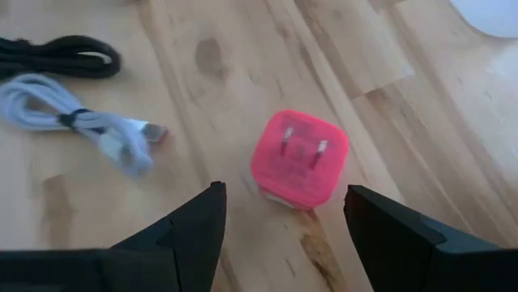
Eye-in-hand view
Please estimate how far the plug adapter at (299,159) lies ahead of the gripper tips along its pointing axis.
The plug adapter at (299,159) is 0.010 metres ahead.
